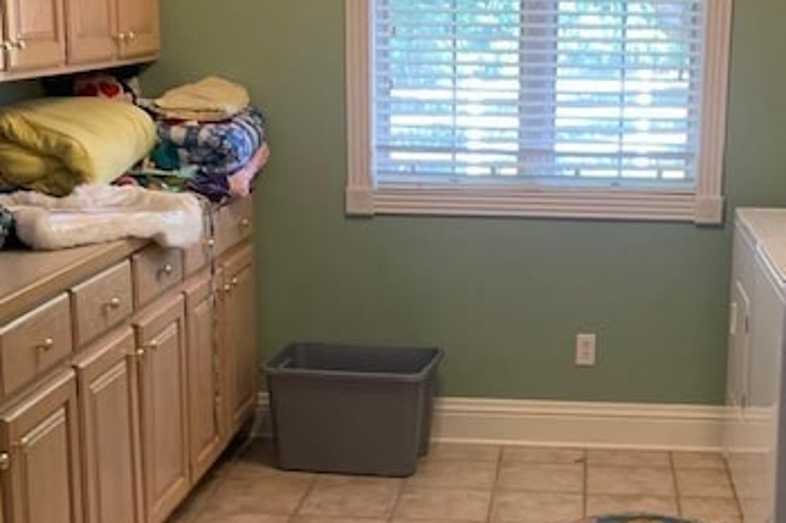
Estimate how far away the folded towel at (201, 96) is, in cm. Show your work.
Opposite edges: (158, 116), (246, 88)
True size ≈ 30.4 cm
Size in pixels = sqrt((246 - 158)^2 + (116 - 88)^2) = 92 px
Focal length ≈ 1360 px
Distance = focal length * true size / size in pixels = 1360 * 30.4 / 92 = 449.4 cm
